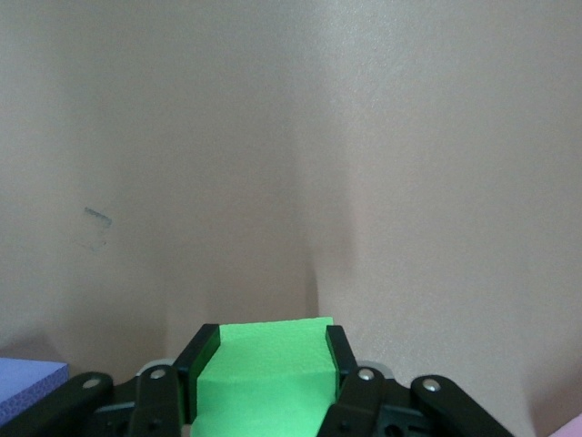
foreground pick, point (239,66) vs point (213,376) ... point (213,376)
farther object (the green block located at (264,379) | point (448,293)) ... point (448,293)
point (45,332) depth from viewpoint ... 23 cm
point (18,187) vs point (256,343) farther ... point (18,187)
